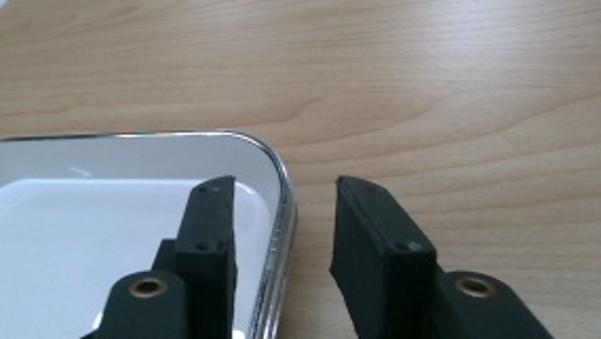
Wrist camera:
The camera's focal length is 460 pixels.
Prompt: camera to the spot at (207, 264) longer than camera to the spot at (241, 62)? Yes or no?
Response: No

Prompt: camera to the spot at (448, 230) longer than camera to the spot at (5, 64)? Yes or no?
Response: No

Prompt: camera to the tray at pixel (13, 251) longer than camera to the spot at (85, 316)? Yes or no?
Response: Yes

Prompt: Work out how far the spot at (258, 257) is from the camera's viewpoint. Round it.
Response: 15cm

Prompt: Work out how far the spot at (148, 232) is from the camera's viewpoint. Round it.
Response: 17cm

Prompt: I'd like to know the distance between the spot at (5, 64) and the tray at pixel (13, 251). Round it.
Response: 17cm

